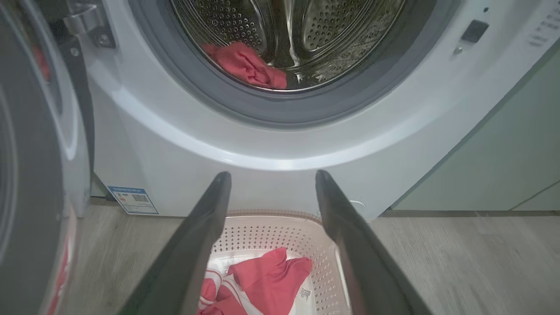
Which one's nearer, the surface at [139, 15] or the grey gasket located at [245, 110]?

surface at [139, 15]

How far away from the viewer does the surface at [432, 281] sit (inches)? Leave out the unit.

21.8

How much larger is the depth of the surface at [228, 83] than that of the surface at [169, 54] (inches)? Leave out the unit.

3.3

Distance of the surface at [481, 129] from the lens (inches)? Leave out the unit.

14.0

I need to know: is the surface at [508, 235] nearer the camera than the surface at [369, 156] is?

No.

